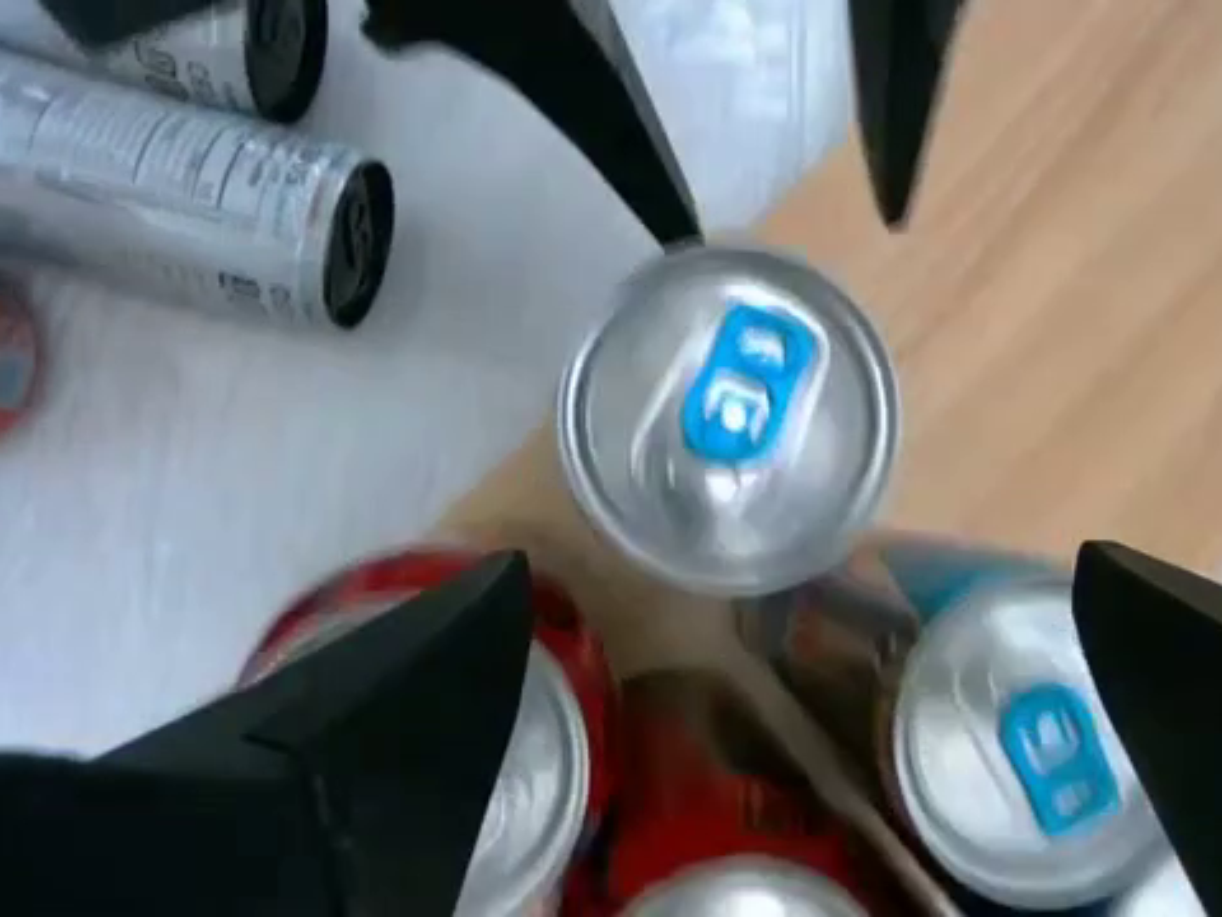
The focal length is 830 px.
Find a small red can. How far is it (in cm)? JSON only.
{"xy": [558, 773], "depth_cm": 13.4}
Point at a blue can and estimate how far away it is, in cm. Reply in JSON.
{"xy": [920, 645], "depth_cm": 13.1}
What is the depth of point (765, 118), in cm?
30.5
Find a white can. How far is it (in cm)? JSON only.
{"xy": [100, 179], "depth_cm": 21.9}
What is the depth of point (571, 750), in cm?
13.5
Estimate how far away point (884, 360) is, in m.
0.131
